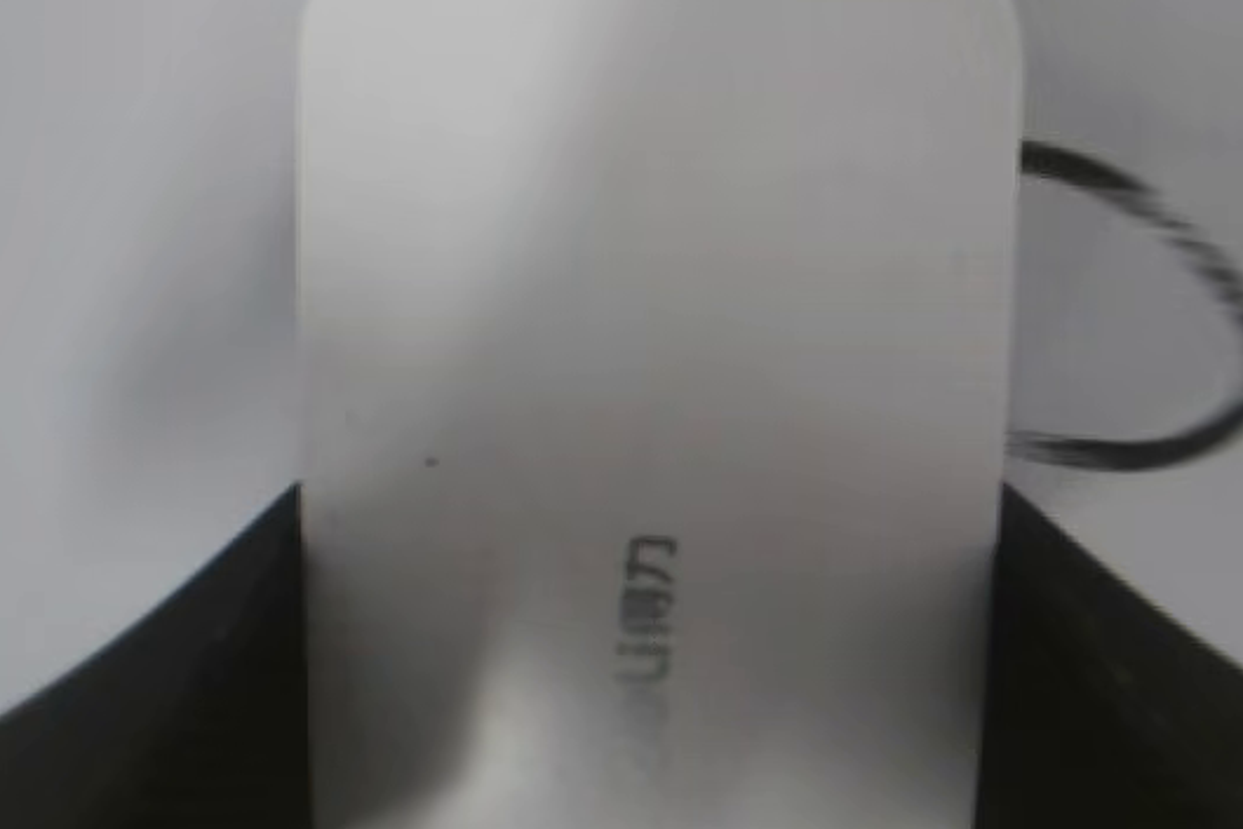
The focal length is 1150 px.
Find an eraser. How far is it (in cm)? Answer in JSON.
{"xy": [647, 261], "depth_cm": 9.4}
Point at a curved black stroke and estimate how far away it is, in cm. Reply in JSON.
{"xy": [1220, 433], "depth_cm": 13.4}
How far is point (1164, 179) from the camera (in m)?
0.128
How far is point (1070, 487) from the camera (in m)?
0.135
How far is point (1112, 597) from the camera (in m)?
0.092
